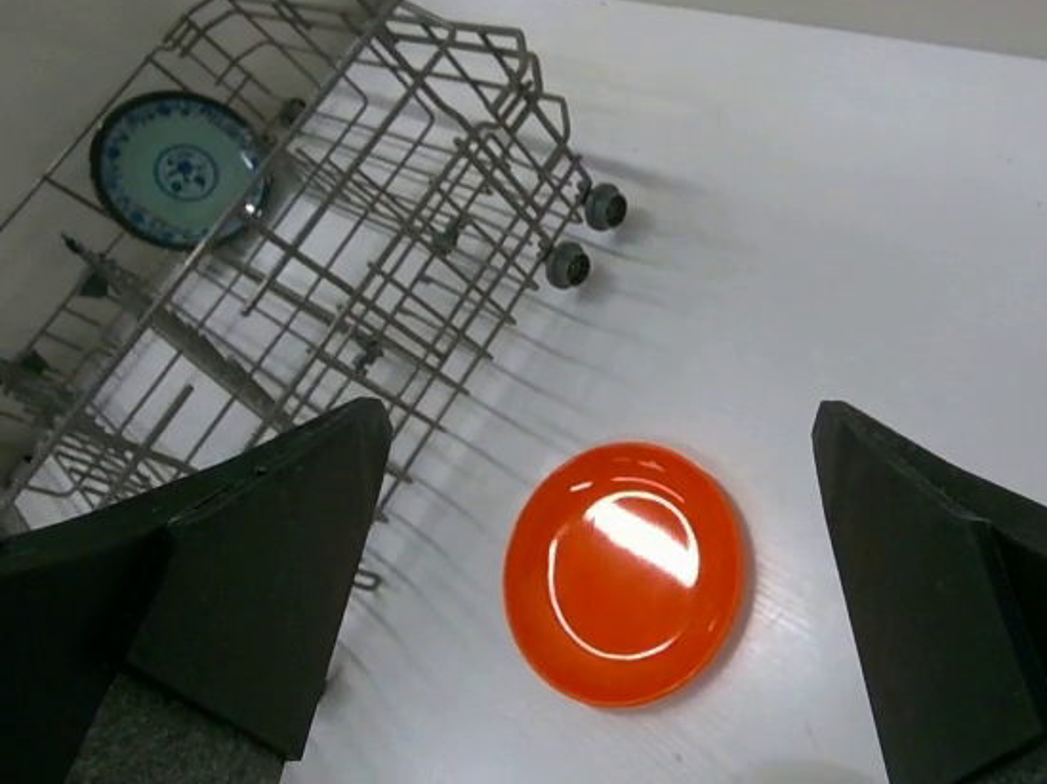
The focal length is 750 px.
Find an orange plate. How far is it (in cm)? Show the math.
Position in the image: (624, 563)
Edges: (579, 699), (668, 450)
Size in the image = √((668 - 579)² + (699 - 450)²) = 264 px
Physical size ≈ 14.9 cm
Distance = focal length · physical size / size in the image = 750 · 14.9 / 264 = 42.3 cm
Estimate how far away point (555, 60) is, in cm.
69.6
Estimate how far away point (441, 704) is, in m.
0.458
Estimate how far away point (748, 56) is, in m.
0.609
